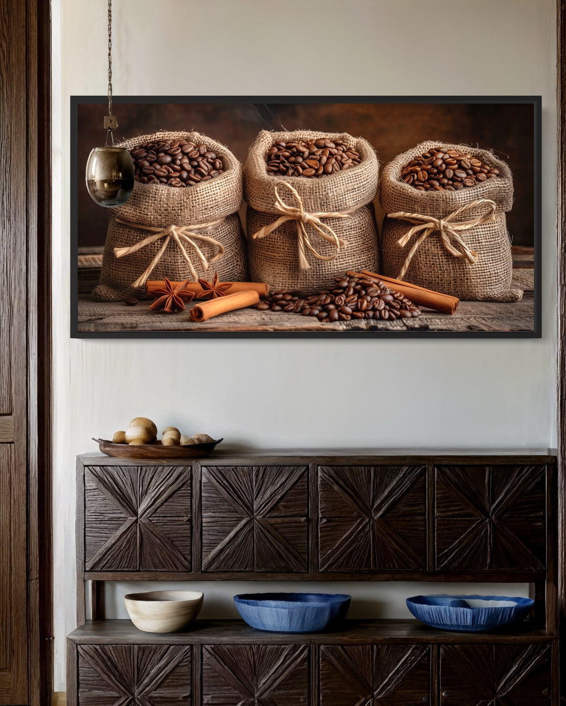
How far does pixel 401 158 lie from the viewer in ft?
9.64

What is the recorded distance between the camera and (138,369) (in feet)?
9.75

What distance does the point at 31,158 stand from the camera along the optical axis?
117 inches

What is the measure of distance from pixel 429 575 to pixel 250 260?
1373 millimetres

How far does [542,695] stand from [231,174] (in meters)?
2.22

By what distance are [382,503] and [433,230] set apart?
109 cm

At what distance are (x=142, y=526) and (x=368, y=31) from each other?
2113 millimetres

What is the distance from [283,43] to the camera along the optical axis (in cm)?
296

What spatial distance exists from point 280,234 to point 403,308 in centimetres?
57

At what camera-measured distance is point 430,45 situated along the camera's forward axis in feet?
9.69

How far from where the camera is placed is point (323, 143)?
2.93 metres

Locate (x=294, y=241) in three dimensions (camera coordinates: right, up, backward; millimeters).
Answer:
(45, 444, -2938)

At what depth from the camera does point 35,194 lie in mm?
2957

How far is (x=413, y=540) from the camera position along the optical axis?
2629 mm

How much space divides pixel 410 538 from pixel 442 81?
1786mm

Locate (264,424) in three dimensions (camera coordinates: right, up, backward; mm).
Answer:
(-72, -287, -2955)

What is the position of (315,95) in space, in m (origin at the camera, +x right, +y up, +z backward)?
(0.13, 1.03, -2.96)

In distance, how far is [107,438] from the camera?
117 inches
